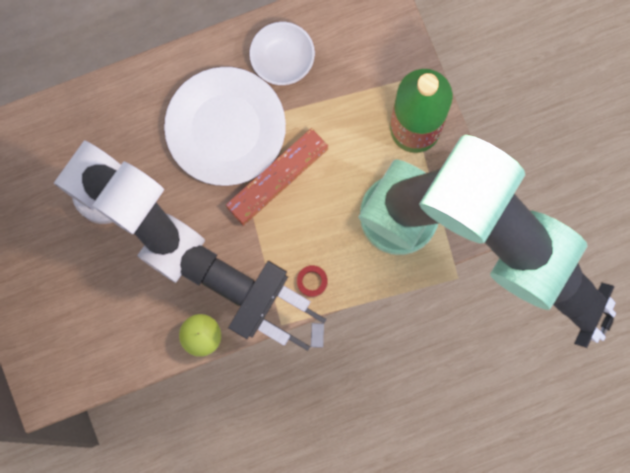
So how far away from us is the bottle at <420, 109> in this picture?
1. 4.48 m 2. 1.26 m 3. 0.67 m 4. 2.37 m
4. 2.37 m
So how far away from us is the bowl at <282, 53> in this picture?
1. 5.77 m 2. 12.55 m 3. 2.65 m
3. 2.65 m
So how far away from us is the box at <277, 176> in this picture?
1. 2.59 m 2. 1.43 m
1. 2.59 m
So how far away from us is the spot at pixel <31, 119> in this picture?
1. 5.09 m 2. 2.64 m
2. 2.64 m
So how far away from us is the spot at pixel <191, 328> in this picture?
1. 1.52 m 2. 4.19 m 3. 2.52 m 4. 6.96 m
3. 2.52 m
So how far away from us is the spot at pixel <311, 266> in this picture?
1. 7.05 m 2. 11.66 m 3. 4.27 m 4. 2.58 m
4. 2.58 m
Determine whether the spot at pixel <274, 70> is located at a distance greater than 4 m from the camera.
1. Yes 2. No
2. No
